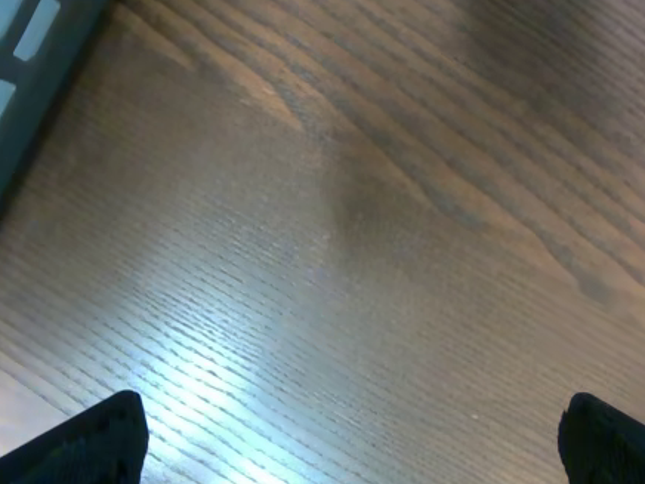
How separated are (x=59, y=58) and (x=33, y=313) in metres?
0.122

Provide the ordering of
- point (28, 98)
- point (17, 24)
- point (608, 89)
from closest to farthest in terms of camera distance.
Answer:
point (17, 24) < point (28, 98) < point (608, 89)

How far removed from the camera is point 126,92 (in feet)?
0.789

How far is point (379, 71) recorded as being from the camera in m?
0.238

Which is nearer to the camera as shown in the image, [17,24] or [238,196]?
[17,24]

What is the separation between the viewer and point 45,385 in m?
0.246

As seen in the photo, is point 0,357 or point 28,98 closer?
point 28,98

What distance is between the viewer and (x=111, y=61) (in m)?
0.240

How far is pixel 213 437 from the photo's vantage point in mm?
245

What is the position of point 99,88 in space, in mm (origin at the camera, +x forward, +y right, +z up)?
(241, -108, 75)

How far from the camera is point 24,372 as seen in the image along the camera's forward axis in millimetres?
246

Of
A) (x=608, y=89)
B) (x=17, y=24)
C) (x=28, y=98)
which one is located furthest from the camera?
(x=608, y=89)

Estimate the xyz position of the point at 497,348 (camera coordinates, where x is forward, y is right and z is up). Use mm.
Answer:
(241, 91, -55)

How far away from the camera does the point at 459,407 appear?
9.55 inches

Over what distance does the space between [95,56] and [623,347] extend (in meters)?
0.304

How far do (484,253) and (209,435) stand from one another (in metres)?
0.168

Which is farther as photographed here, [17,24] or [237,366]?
[237,366]

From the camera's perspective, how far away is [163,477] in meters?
0.246

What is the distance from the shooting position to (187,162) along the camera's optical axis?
0.241 m

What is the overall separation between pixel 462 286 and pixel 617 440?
0.170 metres

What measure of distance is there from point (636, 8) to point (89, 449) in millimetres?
295

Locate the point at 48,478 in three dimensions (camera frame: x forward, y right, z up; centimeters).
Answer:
(6.8, -3.8, -3.3)

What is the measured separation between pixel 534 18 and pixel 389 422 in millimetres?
218
